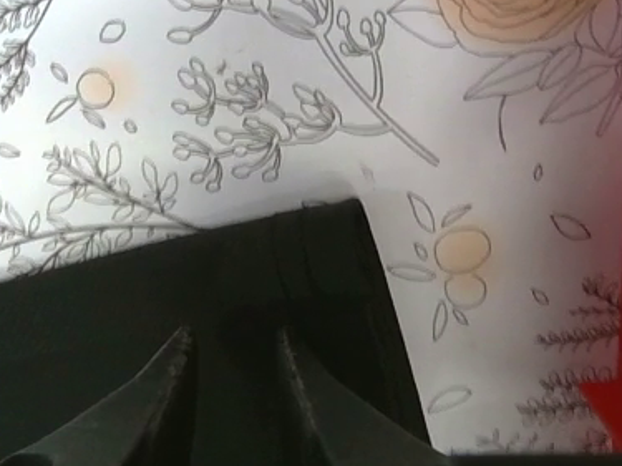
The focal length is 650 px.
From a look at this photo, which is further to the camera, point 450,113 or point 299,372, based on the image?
point 450,113

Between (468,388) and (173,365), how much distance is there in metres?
0.08

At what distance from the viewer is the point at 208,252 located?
0.520 feet

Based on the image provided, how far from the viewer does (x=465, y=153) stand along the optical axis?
5.96 inches

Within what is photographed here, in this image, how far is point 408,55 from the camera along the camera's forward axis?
147mm

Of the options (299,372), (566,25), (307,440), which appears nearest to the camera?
(307,440)

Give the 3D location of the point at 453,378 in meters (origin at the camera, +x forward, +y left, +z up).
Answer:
(0.165, -0.035, -0.036)

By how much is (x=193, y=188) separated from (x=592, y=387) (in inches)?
4.15

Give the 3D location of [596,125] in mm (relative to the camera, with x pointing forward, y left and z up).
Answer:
(149, -61, 23)

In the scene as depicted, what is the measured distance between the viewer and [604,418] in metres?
0.14

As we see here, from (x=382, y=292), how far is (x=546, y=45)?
65mm

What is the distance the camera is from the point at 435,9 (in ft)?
0.47

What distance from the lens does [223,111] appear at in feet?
0.49

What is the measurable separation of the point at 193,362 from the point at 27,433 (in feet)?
0.26

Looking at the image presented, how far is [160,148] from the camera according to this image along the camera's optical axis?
15.3 centimetres

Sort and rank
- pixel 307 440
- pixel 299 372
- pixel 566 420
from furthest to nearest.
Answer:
1. pixel 566 420
2. pixel 299 372
3. pixel 307 440

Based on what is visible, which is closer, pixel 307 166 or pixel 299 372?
pixel 299 372

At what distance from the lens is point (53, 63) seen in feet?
0.49

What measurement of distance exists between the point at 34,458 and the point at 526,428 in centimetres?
13.1

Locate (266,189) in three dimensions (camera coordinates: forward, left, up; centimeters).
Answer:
(15.5, 1.1, 1.0)

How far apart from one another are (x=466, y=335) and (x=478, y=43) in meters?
0.07

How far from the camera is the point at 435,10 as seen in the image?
0.14 metres
